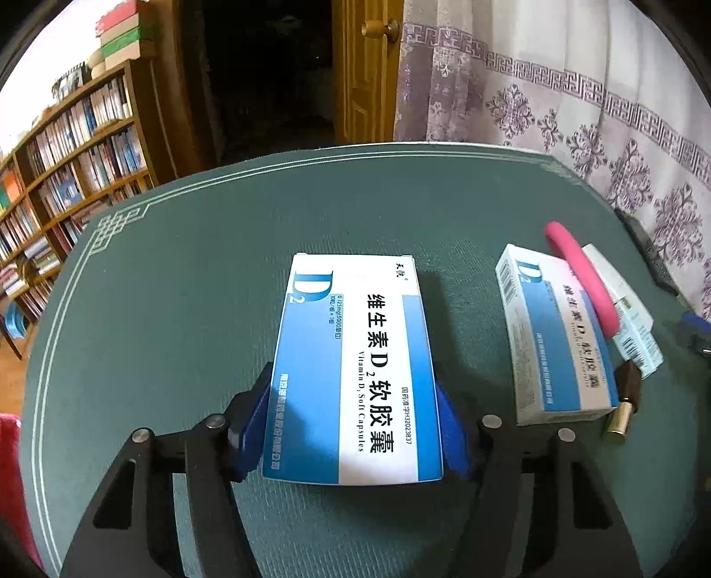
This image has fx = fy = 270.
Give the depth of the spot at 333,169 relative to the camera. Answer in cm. Around 25.5 centimeters.
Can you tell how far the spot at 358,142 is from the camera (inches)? Around 36.1 inches.
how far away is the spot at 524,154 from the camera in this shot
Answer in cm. Around 35.0 centimeters.
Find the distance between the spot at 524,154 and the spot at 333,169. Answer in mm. Around 348 millimeters.
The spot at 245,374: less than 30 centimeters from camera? Yes.
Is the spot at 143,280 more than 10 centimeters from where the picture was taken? Yes.
